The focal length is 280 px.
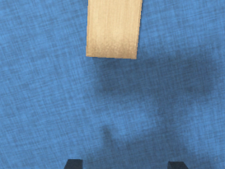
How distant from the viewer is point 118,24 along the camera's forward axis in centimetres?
19.8

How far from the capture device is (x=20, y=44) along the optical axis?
235 millimetres

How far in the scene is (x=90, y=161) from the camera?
0.931ft

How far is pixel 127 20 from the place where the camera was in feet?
0.647

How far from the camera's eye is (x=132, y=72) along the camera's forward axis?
0.250 metres

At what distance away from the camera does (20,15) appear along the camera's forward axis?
22.5 cm

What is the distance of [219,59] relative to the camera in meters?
0.249

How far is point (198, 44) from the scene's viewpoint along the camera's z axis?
24.3cm
